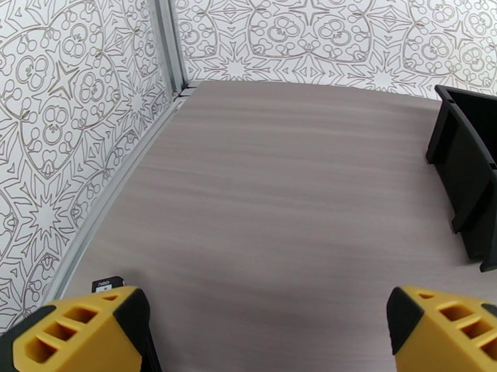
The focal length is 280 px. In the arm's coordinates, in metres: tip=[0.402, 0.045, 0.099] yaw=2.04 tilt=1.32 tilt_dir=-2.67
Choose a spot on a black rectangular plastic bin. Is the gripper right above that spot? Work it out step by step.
Black rectangular plastic bin: at (474, 178)
Going straight down, the gripper lands at: (268, 357)
Error right in the picture: about 0.172 m
Error up in the picture: about 0.091 m
Picture right, in the arm's axes = (cos(yaw), sin(yaw)) = (cos(2.04), sin(2.04)) = (-0.452, 0.892)
Picture up, in the arm's axes = (-sin(yaw), cos(yaw)) = (-0.892, -0.452)
Move = error right * picture right + error up * picture up = 0.172 * (-0.452, 0.892) + 0.091 * (-0.892, -0.452) = (-0.159, 0.112) m
Target = tip + move = (0.402, 0.045) + (-0.159, 0.112) = (0.243, 0.157) m
Distance to move = sqrt((-0.159)^2 + 0.112^2) = 0.194 m
Lined up (within 0.02 m)? 0.194 >= 0.02, so no
